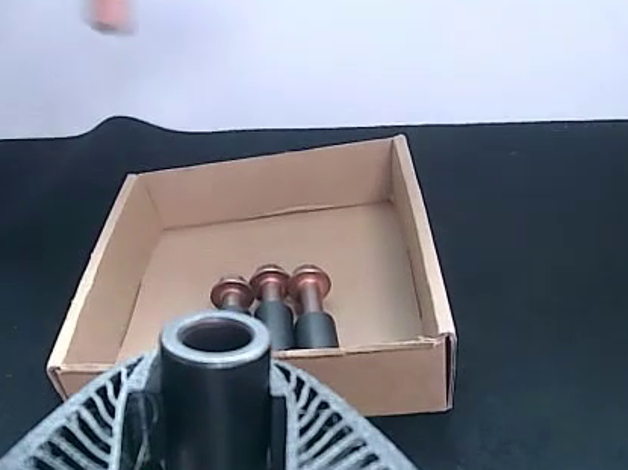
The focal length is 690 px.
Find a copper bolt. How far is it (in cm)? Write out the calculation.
Pixel: (307, 286)
Opposite edges: (289, 280), (326, 295)
Size in pixels = sqrt((326 - 289)^2 + (295 - 280)^2) = 40 px
Physical size ≈ 1.8 cm
Distance from the camera = focal length * physical size / size in pixels = 690 * 1.8 / 40 = 31.1 cm
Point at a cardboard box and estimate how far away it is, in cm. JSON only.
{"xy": [335, 207], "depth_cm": 38.3}
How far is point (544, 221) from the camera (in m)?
0.34
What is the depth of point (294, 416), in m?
0.12
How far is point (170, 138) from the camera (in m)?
0.50
